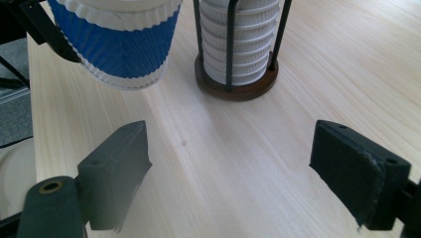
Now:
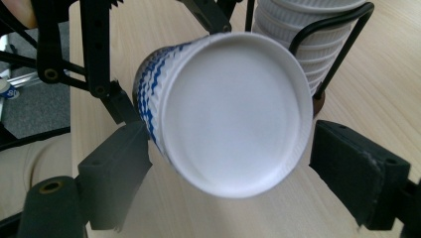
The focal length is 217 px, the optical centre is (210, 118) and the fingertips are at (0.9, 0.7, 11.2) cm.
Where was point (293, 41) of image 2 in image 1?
[229, 6]
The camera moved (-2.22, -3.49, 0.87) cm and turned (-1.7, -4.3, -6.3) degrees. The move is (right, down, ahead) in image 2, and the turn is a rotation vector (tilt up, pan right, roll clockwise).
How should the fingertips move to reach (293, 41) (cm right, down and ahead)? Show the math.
In image 1: (229, 6)
Lens distortion: small
Corrected for the turn = (229, 6) rotated by (1.7, 4.3, 6.3) degrees = (259, 0)
Shift in y = 0 - 41 = -41 px
Pixels from centre = 0 - 118 = -118 px
Depth = (focal length * move down - pixels from centre * move ahead) / shift = (217 * (-3.49) - (-118) * 0.87) / (-41) = (-757.33 - (-102.66)) / (-41) = -654.67 / (-41) = 16.0 cm
Right of the camera = (x - centre x) * depth / focal length = (293 - 210) * 16.0 / 217 = 6.1 cm
Down from the camera = (y - centre y) * depth / focal length = (41 - 118) * 16.0 / 217 = -5.7 cm
Offset = (right, down, depth) - fingertips = (6.1, -5.7, 16.0) - (0.9, 0.7, 11.2) = (5.2, -6.4, 4.8) cm
Would the fingertips close on that exact spot? no
